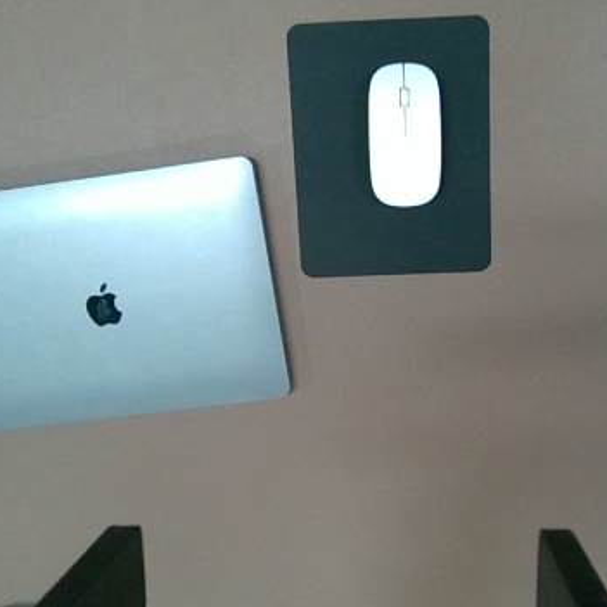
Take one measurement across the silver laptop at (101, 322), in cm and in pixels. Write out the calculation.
Actual size ≈ 21.0 cm
Endpoints: (81, 181), (115, 415)
Size in pixels = √((115 − 81)² + (415 − 181)²) = 236 px
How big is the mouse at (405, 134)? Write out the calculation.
Actual size ≈ 11.3 cm
Endpoints: (405, 63), (405, 206)
Size in pixels = 206 − 63 = 143 px
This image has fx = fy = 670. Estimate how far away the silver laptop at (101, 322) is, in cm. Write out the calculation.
Distance from the camera = focal length × actual size ÷ size in pixels = 670 × 21.0 ÷ 236 = 59.6 cm
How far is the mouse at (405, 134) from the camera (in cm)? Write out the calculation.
Distance from the camera = focal length × actual size ÷ size in pixels = 670 × 11.3 ÷ 143 = 52.9 cm
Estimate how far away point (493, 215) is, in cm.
57.4
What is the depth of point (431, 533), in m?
0.64
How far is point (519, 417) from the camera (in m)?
0.61
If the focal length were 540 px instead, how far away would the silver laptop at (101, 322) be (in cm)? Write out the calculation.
Distance from the camera = focal length × actual size ÷ size in pixels = 540 × 21.0 ÷ 236 = 48.1 cm
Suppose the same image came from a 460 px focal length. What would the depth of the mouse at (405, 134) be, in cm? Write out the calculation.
Distance from the camera = focal length × actual size ÷ size in pixels = 460 × 11.3 ÷ 143 = 36.3 cm
